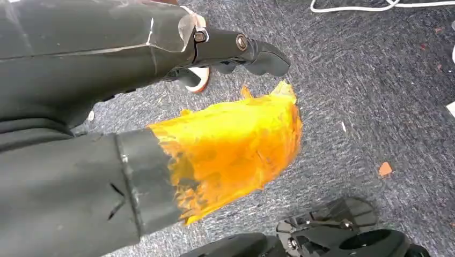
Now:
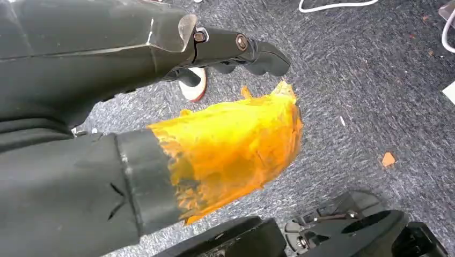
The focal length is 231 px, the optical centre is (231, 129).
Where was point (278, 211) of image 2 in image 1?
[271, 210]
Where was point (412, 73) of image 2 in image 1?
[419, 85]
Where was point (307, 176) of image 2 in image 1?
[303, 178]
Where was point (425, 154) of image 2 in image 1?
[422, 167]
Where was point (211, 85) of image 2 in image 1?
[214, 78]
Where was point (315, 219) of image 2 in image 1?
[307, 222]
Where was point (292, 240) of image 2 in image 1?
[283, 240]
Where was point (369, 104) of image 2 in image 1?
[372, 112]
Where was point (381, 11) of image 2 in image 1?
[394, 18]
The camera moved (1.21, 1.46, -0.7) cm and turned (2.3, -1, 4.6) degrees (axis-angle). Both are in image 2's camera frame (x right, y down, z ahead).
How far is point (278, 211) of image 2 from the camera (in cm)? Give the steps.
Match in image 1: (271, 210)
Lens distortion: small
Corrected for the turn = (271, 210) rotated by (-2.3, 1, -4.6) degrees = (283, 217)
Parallax in y = 217 − 211 = 6 px, too small to triangulate
Estimated depth ≈ 65.0 cm
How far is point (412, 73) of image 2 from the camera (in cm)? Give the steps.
Match in image 1: (419, 85)
Lens distortion: small
Corrected for the turn = (419, 85) rotated by (-2.3, 1, -4.6) degrees = (420, 79)
Parallax in x = 420 − 412 = 8 px, too small to triangulate
Estimated depth ≈ 53.3 cm
